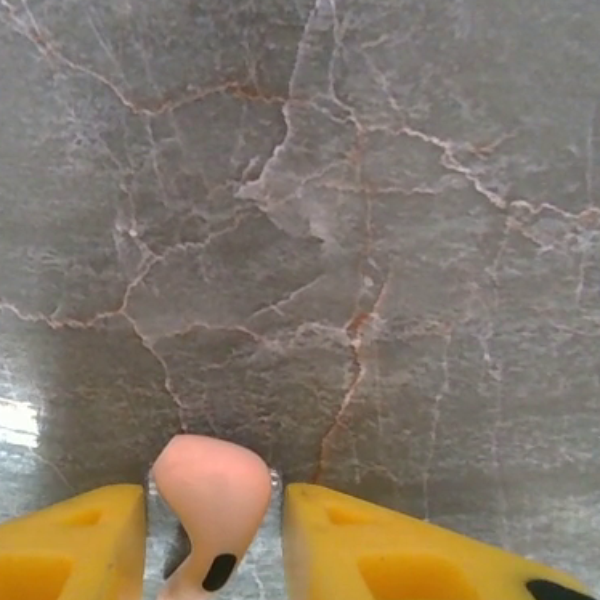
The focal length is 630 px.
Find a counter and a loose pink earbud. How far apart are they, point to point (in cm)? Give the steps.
Counter: at (416, 217), depth ~ 8.1 cm
Loose pink earbud: at (209, 518), depth ~ 8.2 cm
Difference across the image ~ 4.8 cm
Depth difference = 8.2 - 8.1 = 0.1 cm
Total distance = sqrt(difference across the image**2 + depth difference**2) = sqrt(4.8**2 + 0.1**2) = 4.8 cm
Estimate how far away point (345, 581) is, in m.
0.064
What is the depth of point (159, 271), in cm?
8.4
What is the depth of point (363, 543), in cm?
7.1
